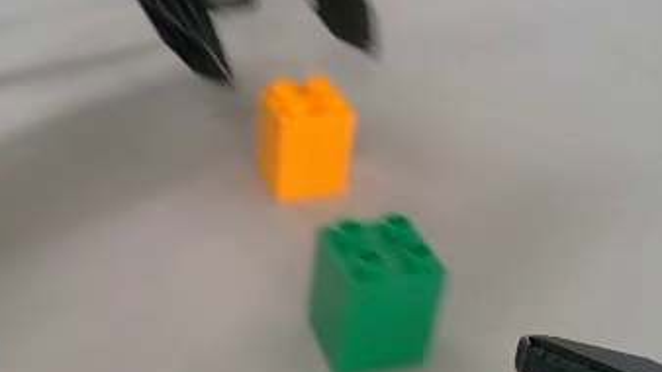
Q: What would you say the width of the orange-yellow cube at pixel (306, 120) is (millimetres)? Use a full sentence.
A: A grasp on the orange-yellow cube at pixel (306, 120) requires a jaw opening of about 39 millimetres.
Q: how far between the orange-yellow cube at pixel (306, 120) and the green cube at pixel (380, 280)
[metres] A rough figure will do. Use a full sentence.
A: The 3D distance between the orange-yellow cube at pixel (306, 120) and the green cube at pixel (380, 280) comes to 0.10 metres.
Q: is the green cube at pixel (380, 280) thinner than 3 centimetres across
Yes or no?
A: no
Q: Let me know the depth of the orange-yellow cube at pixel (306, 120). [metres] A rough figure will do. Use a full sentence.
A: The z-distance from the camera to the orange-yellow cube at pixel (306, 120) is 0.30 metres.
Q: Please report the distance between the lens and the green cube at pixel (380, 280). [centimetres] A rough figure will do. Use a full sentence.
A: The distance from the camera to the green cube at pixel (380, 280) is 22 centimetres.
